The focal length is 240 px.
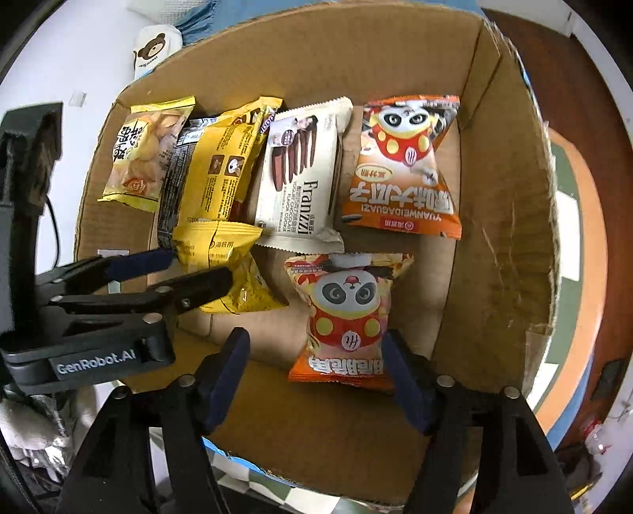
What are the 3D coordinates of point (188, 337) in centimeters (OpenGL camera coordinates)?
(-12.3, -6.9, -21.2)

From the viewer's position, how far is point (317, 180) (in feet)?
0.48

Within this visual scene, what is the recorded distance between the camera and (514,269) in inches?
3.04

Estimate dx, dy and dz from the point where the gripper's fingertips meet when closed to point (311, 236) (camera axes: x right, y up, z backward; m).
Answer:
(-0.003, 0.056, -0.025)

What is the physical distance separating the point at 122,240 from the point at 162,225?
0.07m

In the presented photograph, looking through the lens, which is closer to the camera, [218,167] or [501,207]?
[501,207]

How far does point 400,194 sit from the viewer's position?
139mm

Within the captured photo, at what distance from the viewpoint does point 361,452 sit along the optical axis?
0.10 m

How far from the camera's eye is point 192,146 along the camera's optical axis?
0.589ft

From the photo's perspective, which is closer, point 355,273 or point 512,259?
point 512,259

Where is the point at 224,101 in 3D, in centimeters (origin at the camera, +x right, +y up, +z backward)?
(-8.3, 15.4, -17.7)

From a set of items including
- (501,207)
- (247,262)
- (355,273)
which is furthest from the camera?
(247,262)

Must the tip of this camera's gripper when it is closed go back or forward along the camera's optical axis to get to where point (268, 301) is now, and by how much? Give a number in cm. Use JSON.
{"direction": "forward", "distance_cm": 4.8}

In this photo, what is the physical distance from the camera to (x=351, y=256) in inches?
5.96

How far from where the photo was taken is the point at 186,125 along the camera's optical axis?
0.622 ft

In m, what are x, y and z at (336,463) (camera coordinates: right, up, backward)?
(0.011, -0.098, -0.094)

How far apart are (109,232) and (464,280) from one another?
1.050 ft

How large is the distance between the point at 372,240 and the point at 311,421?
0.12 meters

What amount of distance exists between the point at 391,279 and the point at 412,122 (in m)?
0.10

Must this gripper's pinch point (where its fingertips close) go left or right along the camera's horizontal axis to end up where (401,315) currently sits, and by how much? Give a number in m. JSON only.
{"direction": "right", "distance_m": 0.060}

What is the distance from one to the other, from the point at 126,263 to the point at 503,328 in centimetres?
22.7

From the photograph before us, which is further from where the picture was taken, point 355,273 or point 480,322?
point 355,273

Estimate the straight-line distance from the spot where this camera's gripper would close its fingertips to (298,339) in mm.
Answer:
62

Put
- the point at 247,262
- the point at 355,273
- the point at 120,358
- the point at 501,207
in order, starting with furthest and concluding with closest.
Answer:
the point at 247,262 > the point at 355,273 > the point at 501,207 > the point at 120,358

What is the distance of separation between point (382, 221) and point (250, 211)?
0.10 m

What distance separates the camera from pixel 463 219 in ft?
0.45

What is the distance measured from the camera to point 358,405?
148mm
